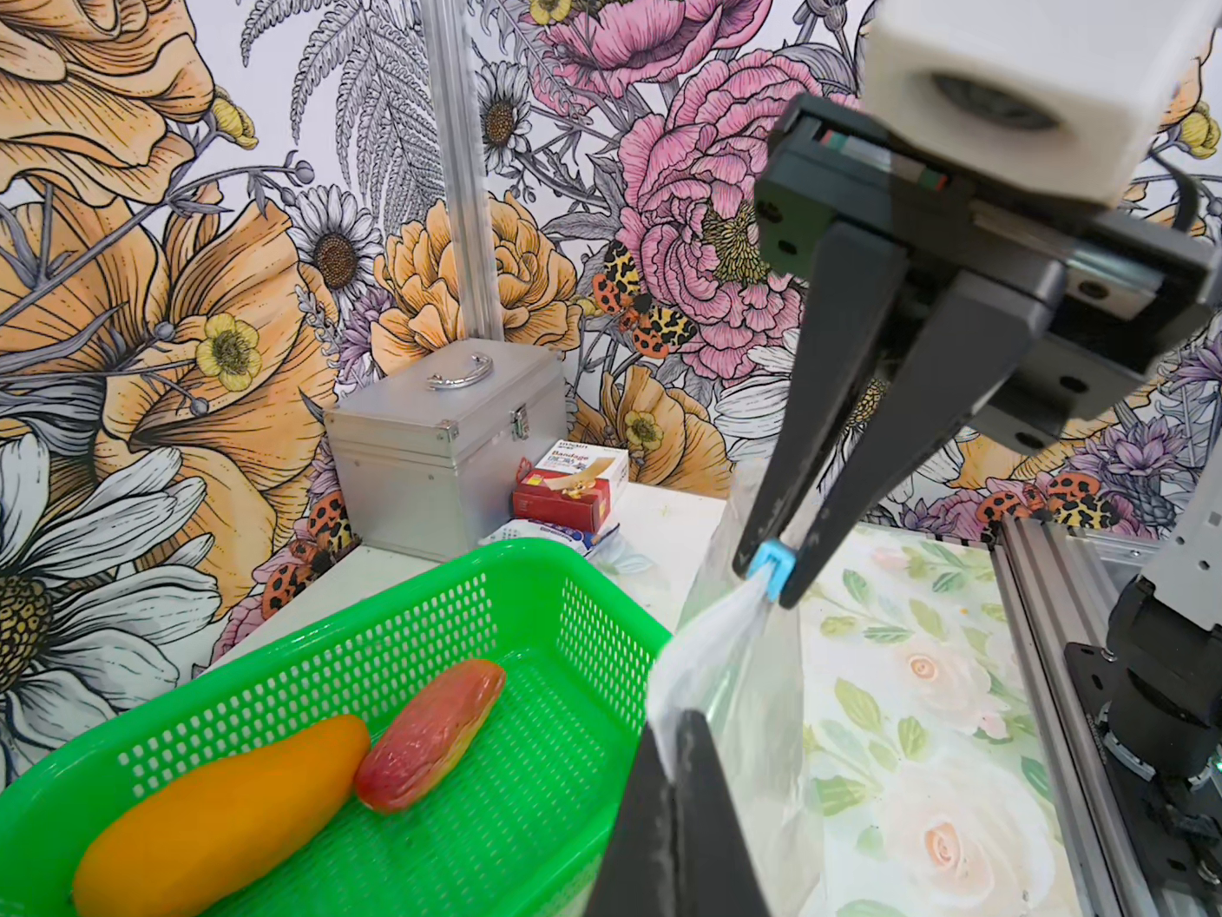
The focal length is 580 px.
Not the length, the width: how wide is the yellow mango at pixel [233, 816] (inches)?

The yellow mango at pixel [233, 816]: about 3.0 in.

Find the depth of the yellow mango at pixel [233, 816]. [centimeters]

Looks like 35.7 cm.

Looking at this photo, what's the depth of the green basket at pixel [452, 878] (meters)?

About 0.385 m.

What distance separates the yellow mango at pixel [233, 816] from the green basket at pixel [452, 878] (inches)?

About 5.4 in.

